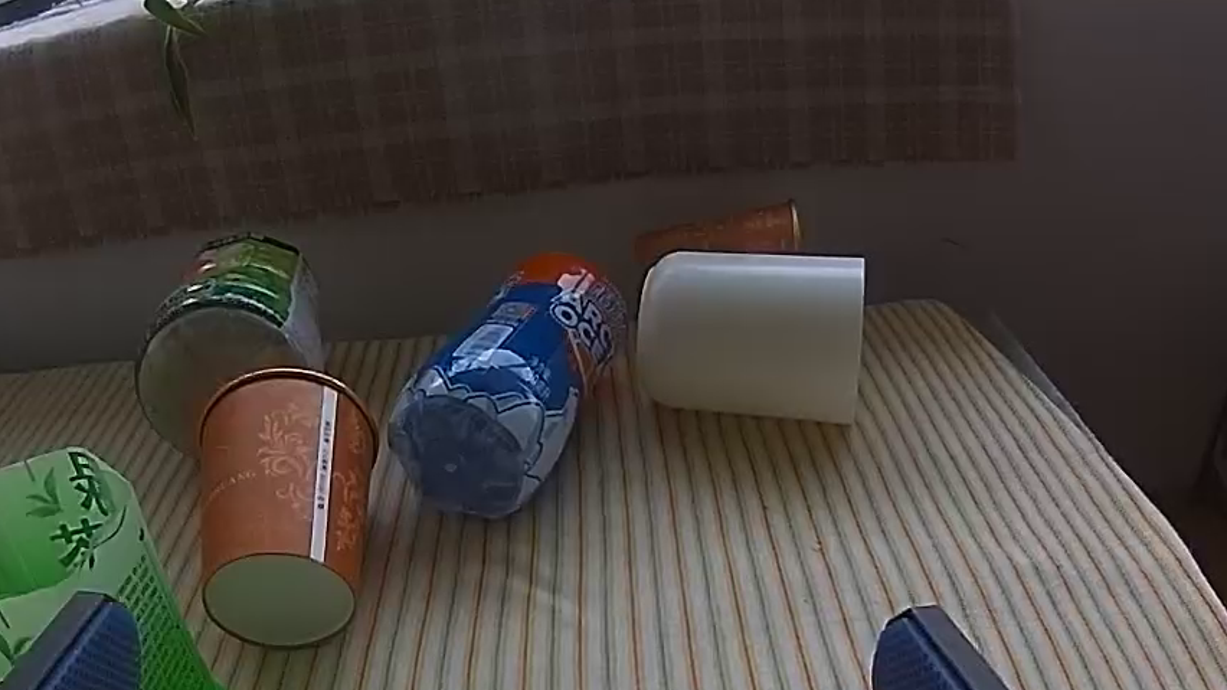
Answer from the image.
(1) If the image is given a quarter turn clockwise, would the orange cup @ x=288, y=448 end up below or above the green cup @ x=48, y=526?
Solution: Below.
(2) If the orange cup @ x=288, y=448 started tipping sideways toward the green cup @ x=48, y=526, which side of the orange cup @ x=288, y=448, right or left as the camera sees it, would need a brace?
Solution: Left.
